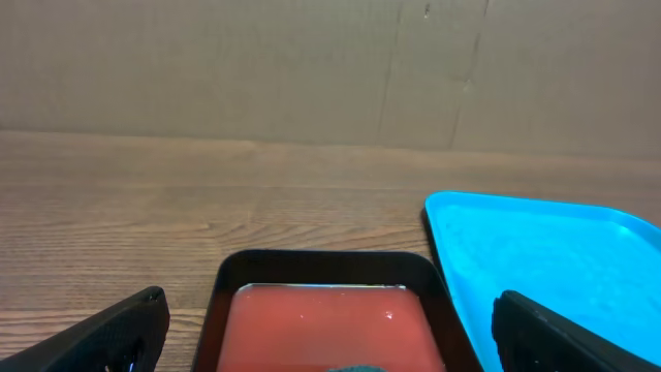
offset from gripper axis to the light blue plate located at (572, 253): Right: 11.2 inches, down: 6.8 inches
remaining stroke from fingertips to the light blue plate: 9.8 inches
